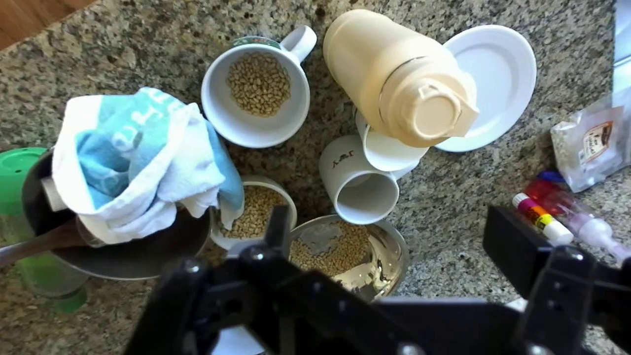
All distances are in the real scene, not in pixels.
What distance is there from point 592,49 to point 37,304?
0.962m

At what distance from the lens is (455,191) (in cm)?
63.6

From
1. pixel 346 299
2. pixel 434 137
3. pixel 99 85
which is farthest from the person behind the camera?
pixel 99 85

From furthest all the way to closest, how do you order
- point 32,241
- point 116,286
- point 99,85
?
1. point 116,286
2. point 99,85
3. point 32,241

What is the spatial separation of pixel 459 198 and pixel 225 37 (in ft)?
1.532

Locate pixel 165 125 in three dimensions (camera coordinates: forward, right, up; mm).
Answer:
(300, -126, 44)

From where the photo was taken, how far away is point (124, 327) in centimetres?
65.9

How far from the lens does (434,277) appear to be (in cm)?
67.0

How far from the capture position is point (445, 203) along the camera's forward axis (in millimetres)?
647

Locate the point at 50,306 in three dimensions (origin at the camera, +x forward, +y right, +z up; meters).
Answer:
(0.608, -0.449, -0.215)

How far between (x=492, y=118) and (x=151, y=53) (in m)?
0.497

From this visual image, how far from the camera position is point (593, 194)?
66.6cm

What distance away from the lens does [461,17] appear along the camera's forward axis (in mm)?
481

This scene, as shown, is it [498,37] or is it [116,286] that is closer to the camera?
[498,37]

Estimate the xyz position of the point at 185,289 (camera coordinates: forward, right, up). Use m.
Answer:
(0.097, -0.035, -0.030)

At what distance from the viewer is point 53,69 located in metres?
0.429

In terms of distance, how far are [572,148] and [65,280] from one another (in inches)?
31.27

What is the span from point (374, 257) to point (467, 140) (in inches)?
9.89

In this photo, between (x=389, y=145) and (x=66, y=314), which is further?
(x=66, y=314)

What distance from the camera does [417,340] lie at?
0.072 m

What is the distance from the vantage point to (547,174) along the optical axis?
640mm

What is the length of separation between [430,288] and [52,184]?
1.931 feet

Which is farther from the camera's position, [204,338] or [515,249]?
[515,249]
